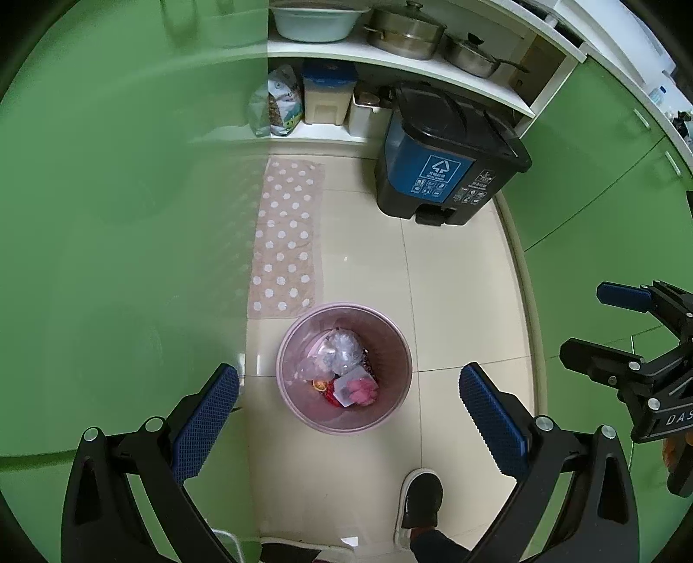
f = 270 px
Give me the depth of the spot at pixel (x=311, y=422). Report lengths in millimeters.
That's 370 mm.
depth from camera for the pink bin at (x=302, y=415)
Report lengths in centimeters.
Around 37.4 cm.
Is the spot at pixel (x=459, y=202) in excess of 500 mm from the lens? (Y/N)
Y
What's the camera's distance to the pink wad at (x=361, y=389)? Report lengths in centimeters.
Close to 53.1 cm.
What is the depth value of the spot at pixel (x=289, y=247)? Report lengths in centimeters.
The spot at pixel (x=289, y=247) sits about 76.5 cm away.
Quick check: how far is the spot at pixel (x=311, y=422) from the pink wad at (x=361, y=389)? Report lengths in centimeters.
18.2 cm or so.
